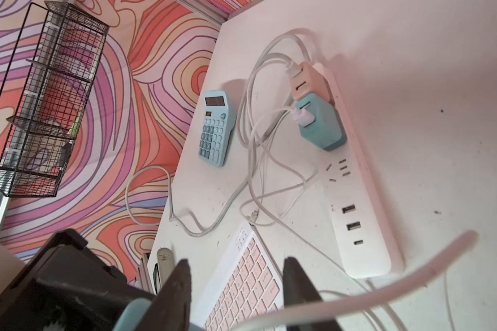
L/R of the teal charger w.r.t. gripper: Right.
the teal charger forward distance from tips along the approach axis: 14.5 cm.
